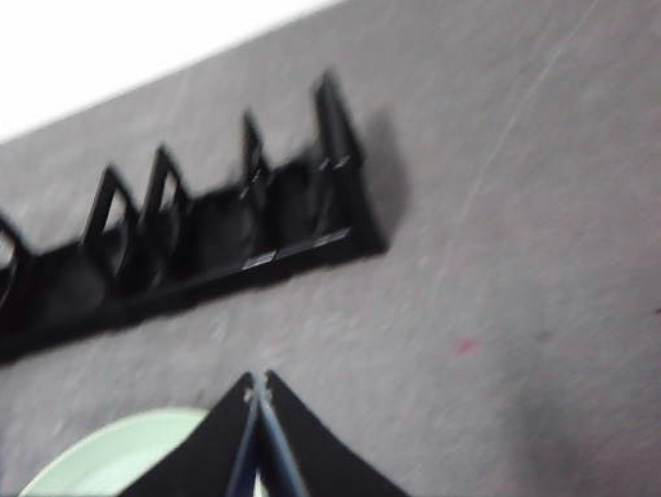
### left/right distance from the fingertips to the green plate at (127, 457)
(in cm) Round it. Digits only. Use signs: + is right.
-8

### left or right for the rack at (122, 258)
left

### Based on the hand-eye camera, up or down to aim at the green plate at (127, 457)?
down

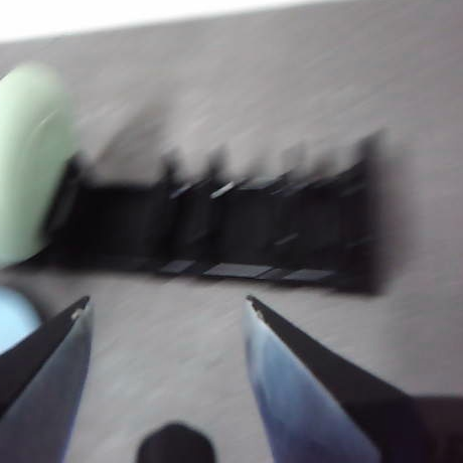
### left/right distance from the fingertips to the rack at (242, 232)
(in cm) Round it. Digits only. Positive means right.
7

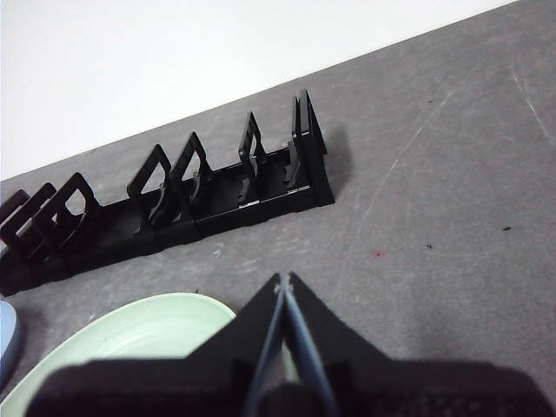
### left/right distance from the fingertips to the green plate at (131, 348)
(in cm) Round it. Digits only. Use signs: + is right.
-12

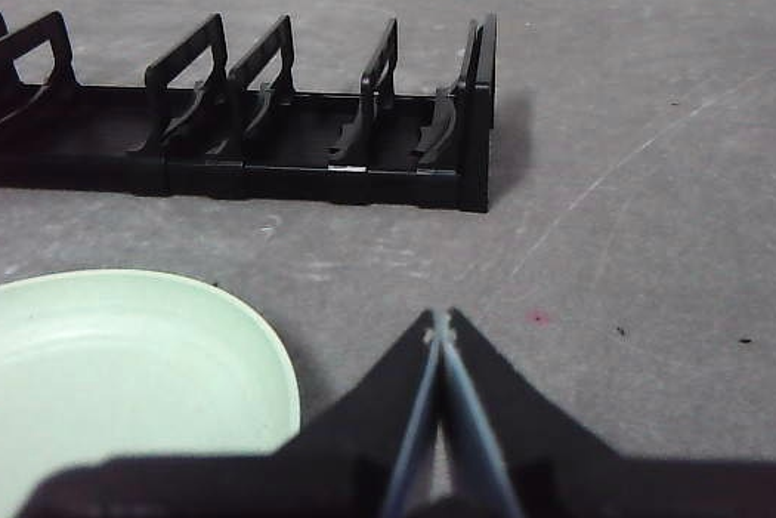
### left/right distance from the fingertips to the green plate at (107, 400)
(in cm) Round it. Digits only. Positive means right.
-13

